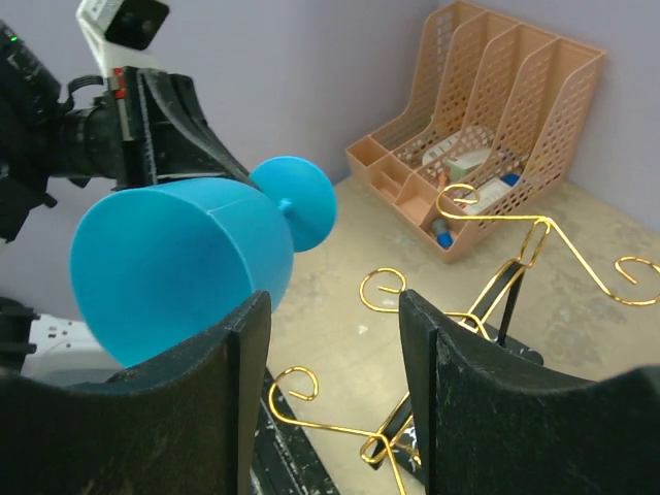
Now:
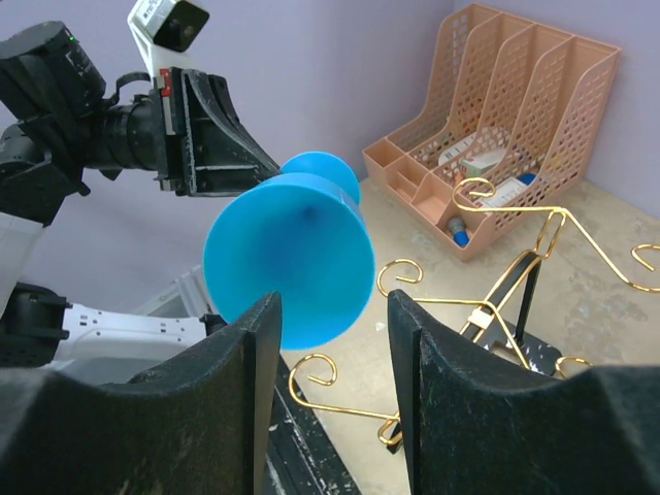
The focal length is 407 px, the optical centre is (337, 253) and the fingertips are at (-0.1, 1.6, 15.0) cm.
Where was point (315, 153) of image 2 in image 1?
[286, 157]
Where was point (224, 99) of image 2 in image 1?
[189, 100]
